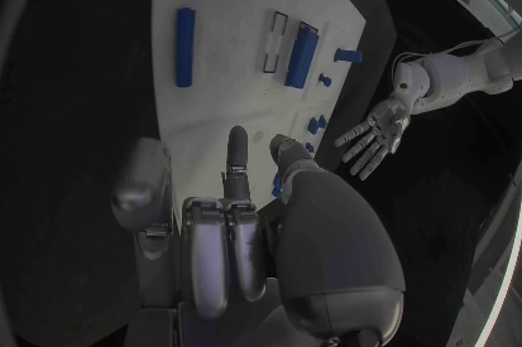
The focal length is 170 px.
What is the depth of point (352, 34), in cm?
25.9
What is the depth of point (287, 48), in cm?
17.4
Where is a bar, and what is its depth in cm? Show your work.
Position in the image: (183, 46)
Edge pixels: (183, 87), (186, 8)
Size in the image = √((186 − 183)² + (87 − 8)²) = 79 px
Real size ≈ 5.0 cm
Depth = focal length × real size / size in the image = 170 × 5.0 / 79 = 10.8 cm
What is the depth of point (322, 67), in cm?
25.2
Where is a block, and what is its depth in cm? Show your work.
Position in the image: (301, 54)
Edge pixels: (293, 86), (310, 27)
Size in the image = √((310 − 293)² + (86 − 27)²) = 61 px
Real size ≈ 6.1 cm
Depth = focal length × real size / size in the image = 170 × 6.1 / 61 = 17.0 cm
